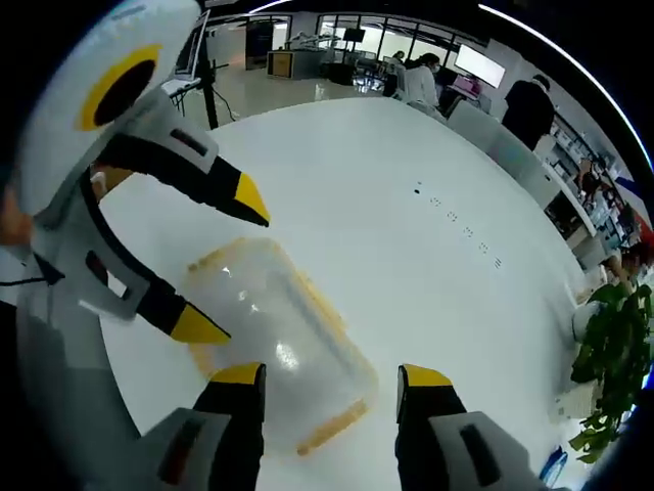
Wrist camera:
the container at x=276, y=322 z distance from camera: 227 millimetres
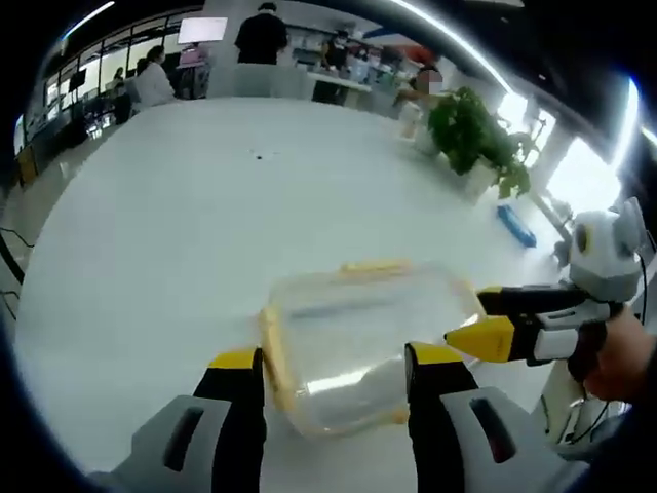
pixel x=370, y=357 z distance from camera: 163 millimetres
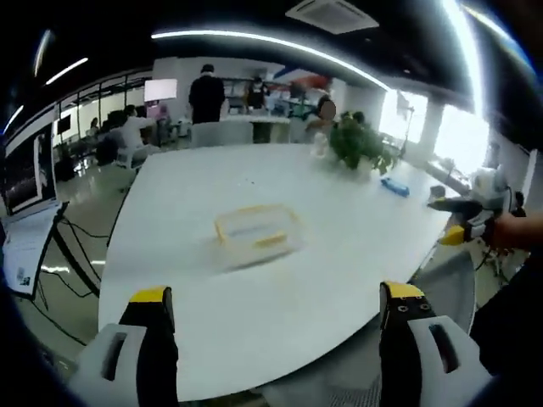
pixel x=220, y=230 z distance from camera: 416 millimetres
